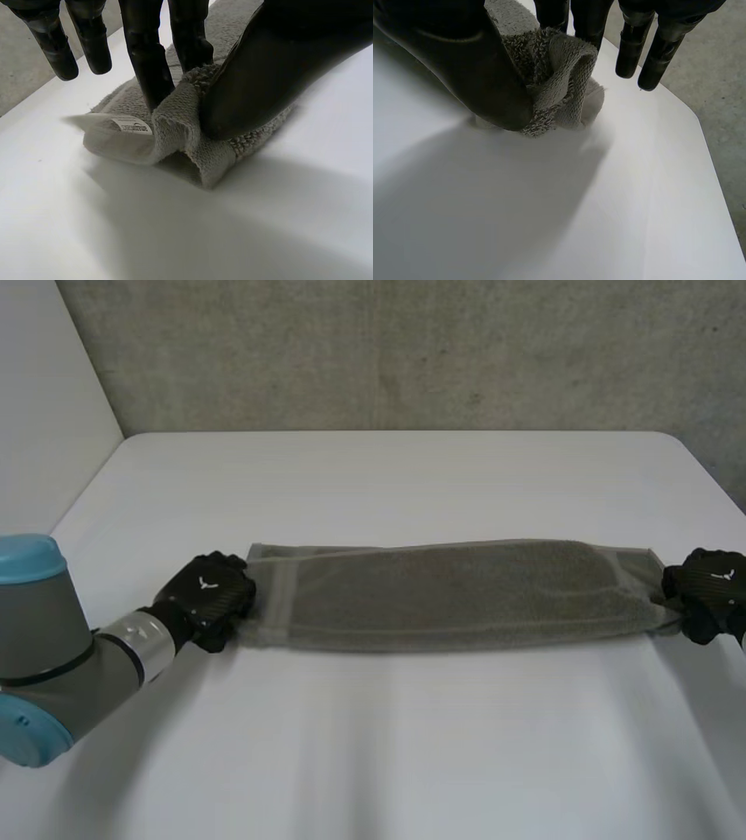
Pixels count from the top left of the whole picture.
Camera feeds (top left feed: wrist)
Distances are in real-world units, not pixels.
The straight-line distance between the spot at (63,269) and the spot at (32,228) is 5 cm.
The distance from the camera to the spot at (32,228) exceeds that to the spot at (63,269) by 3 cm.
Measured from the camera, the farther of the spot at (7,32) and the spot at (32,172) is the spot at (7,32).
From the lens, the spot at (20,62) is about 54 cm away.
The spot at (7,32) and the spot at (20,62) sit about 6 cm from each other.
